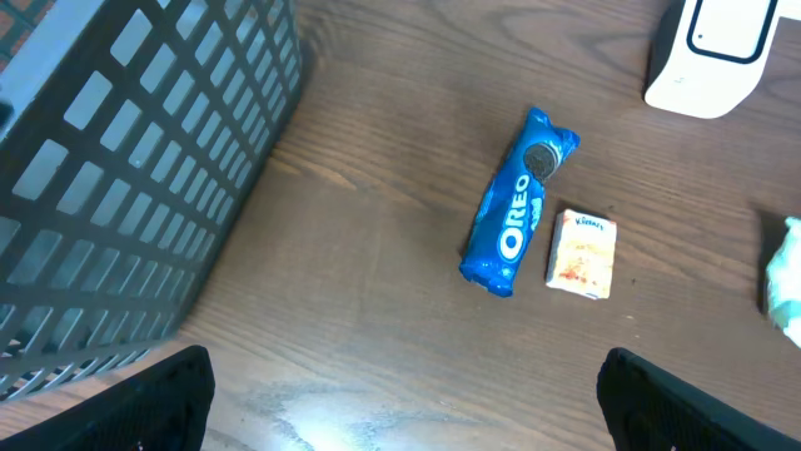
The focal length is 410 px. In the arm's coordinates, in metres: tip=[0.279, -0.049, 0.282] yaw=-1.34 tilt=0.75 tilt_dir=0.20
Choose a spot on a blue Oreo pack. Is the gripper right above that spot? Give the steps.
Blue Oreo pack: at (507, 218)
Spot straight below the gripper: (390, 353)
Gap right in the image ≈ 0.107 m
Gap up in the image ≈ 0.124 m
Image right, in the arm's axes = (cos(yaw), sin(yaw)) = (cos(-1.34), sin(-1.34)) = (0.229, -0.973)
Image up, in the arm's axes = (-sin(yaw), cos(yaw)) = (0.973, 0.229)
Move = gap right × image right + gap up × image up = 0.107 × (0.229, -0.973) + 0.124 × (0.973, 0.229) = (0.145, -0.076) m
New position = tip + move = (0.279, -0.049) + (0.145, -0.076) = (0.424, -0.125) m
Distance to move = √(0.145² + (-0.076)²) = 0.164 m
Lined up (within 0.02 m)? 0.164 ≥ 0.02, so no
